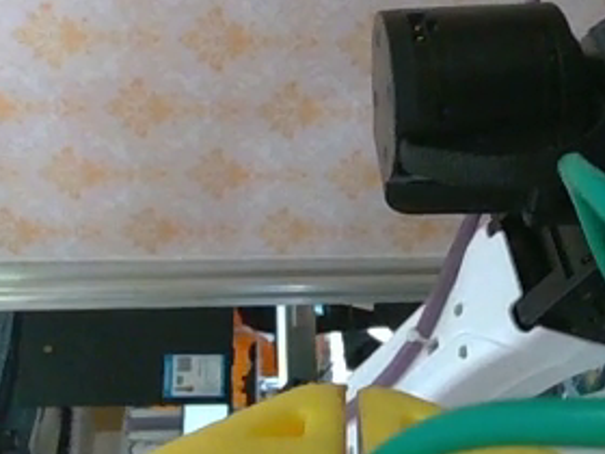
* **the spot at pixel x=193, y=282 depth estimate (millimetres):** 815
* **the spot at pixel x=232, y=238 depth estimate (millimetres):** 806
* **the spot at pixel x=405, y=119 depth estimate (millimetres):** 245
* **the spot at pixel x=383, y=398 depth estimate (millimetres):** 89
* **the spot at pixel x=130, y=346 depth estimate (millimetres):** 963
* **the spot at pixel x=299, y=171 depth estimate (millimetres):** 748
